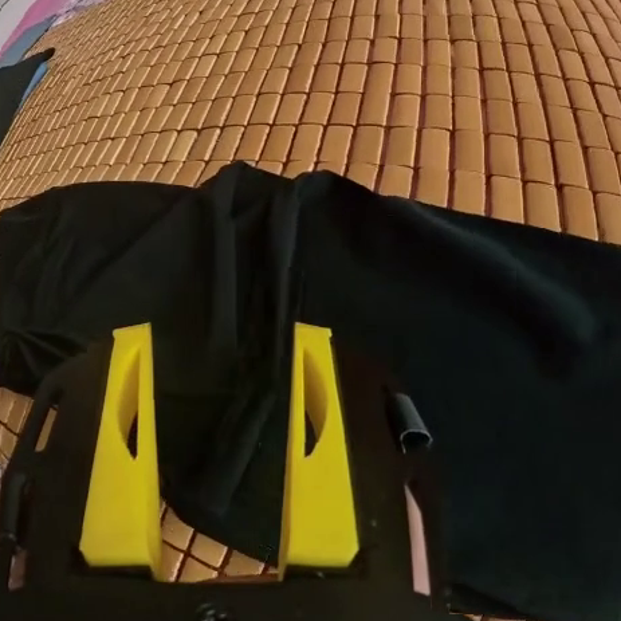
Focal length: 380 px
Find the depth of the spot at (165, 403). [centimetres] 22.5
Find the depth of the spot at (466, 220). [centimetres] 22.6
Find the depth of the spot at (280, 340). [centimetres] 22.4
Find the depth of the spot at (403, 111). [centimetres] 27.2
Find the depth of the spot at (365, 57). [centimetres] 30.3
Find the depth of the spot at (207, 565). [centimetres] 19.1
